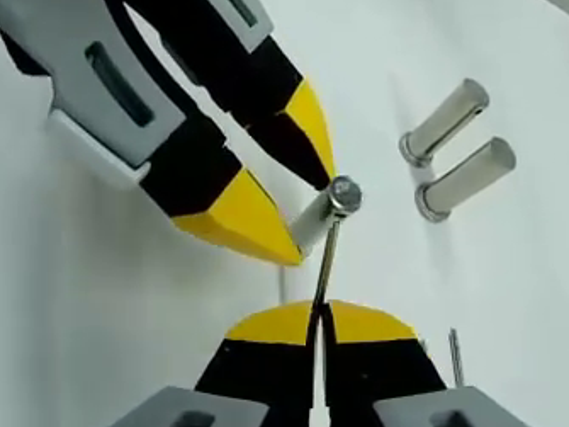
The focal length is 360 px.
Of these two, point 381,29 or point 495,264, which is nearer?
point 495,264

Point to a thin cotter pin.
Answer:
(325,269)

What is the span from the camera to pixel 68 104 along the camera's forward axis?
0.076 m

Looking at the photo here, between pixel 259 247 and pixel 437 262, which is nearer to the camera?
pixel 259 247

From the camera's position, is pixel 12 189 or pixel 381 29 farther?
pixel 381 29

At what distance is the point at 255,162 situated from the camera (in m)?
0.188

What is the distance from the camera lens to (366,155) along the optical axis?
0.686 feet

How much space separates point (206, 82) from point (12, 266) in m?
0.125

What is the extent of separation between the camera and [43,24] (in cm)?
6.6

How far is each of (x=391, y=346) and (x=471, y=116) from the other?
142mm

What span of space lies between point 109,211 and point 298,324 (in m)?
0.106

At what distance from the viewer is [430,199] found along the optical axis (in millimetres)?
200

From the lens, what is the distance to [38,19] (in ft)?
0.211

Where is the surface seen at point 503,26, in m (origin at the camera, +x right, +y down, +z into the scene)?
(0.285, -0.228, 0.354)

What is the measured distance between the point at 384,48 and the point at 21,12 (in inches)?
10.13

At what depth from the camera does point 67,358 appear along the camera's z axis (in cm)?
12.7

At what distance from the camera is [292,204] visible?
18.5cm

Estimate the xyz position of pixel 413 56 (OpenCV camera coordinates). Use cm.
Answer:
(10.7, -12.5, 26.2)
